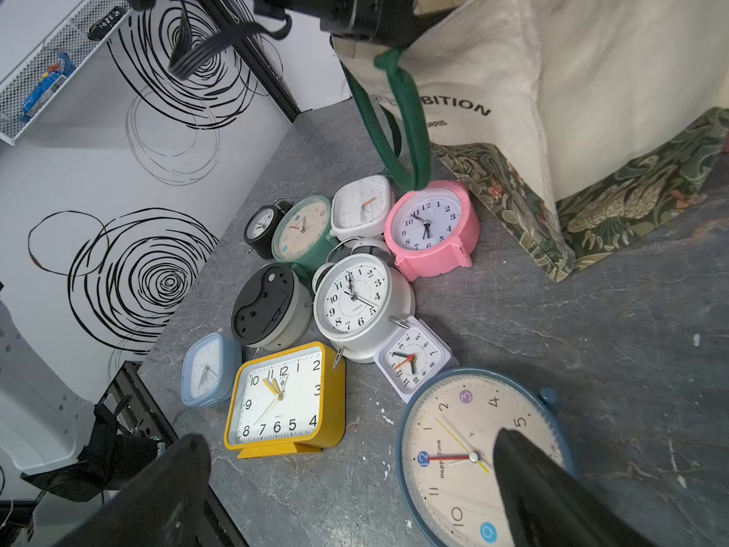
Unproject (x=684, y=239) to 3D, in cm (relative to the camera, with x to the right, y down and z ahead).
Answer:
(25.8, -2.6, 25.9)

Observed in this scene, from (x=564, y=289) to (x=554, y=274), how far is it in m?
0.014

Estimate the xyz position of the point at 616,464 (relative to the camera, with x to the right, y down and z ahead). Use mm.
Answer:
(171, 121, 217)

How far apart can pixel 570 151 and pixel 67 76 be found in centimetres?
69.3

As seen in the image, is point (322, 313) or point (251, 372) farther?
point (251, 372)

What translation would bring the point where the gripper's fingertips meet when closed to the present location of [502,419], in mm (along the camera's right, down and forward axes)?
(108, 52, 141)

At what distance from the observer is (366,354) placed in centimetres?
33.6

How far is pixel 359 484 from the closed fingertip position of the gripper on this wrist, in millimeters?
242

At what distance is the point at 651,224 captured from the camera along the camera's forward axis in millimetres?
272

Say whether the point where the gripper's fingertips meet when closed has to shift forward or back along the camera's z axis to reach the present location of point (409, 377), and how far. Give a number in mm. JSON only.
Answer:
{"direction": "forward", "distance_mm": 199}

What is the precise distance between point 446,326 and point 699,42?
24.6cm

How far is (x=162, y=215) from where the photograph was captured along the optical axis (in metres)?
0.677

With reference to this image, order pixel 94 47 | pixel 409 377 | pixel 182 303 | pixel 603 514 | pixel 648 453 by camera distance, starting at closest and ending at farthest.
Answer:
pixel 603 514 < pixel 648 453 < pixel 409 377 < pixel 94 47 < pixel 182 303

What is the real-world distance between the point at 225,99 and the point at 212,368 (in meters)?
0.630

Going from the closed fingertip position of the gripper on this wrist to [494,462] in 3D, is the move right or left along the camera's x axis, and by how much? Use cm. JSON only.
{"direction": "right", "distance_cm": 4.4}

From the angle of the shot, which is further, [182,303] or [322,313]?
[182,303]

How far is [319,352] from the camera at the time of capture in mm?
358

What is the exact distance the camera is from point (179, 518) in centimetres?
8.0

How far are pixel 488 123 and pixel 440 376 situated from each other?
0.195m

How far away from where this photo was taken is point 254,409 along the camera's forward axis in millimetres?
367

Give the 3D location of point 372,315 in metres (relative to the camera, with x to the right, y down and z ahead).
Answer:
(0.007, 0.041, 0.326)

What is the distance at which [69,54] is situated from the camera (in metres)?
0.474

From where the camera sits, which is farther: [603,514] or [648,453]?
[648,453]

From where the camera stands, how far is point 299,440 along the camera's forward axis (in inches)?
11.82

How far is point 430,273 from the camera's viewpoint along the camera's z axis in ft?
1.164

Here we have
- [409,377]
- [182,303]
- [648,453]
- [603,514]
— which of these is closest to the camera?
[603,514]

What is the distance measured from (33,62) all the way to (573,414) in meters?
0.824
